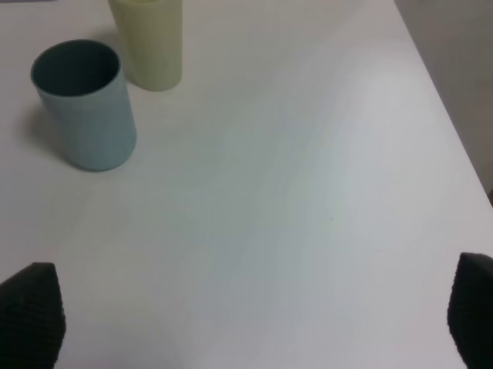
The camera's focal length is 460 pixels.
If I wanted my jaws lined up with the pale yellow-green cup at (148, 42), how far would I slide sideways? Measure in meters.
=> Left by 0.092 meters.
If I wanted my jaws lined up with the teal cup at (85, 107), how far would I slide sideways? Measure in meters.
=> Left by 0.124 meters.
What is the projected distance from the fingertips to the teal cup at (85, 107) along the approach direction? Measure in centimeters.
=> About 25.0 centimeters.
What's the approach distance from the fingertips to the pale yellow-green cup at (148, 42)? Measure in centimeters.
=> About 35.1 centimeters.
